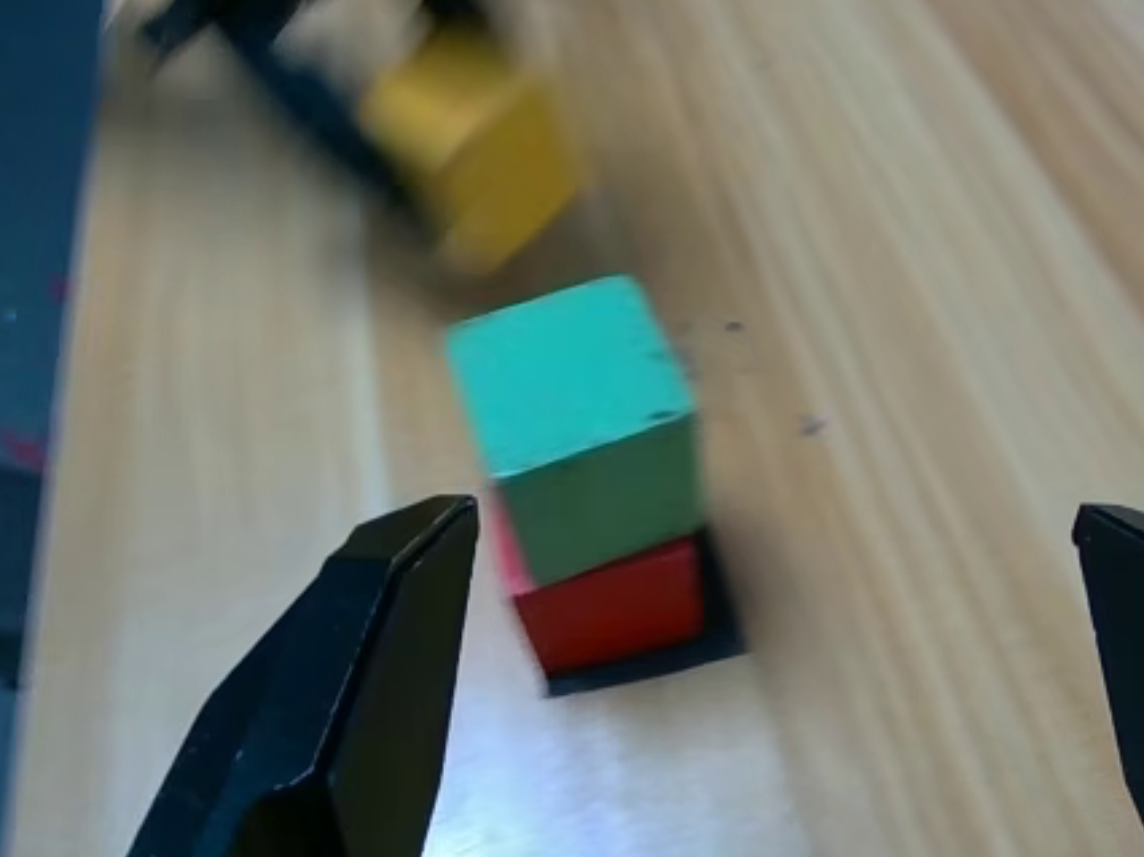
1. How wide is the yellow block at (468, 124), for grasping purposes? Use cm. Round it.
5
2. Where along the depth axis is the green block at (581, 412), counting from the camera? Use cm. Round it.
20
3. Confirm or deny: the green block at (581, 412) is wider than 2 cm. Return a boolean.
True
4. Roughly how far is the green block at (581, 412) from the yellow block at (468, 124) in the actual scene? Use cm. Round it.
12
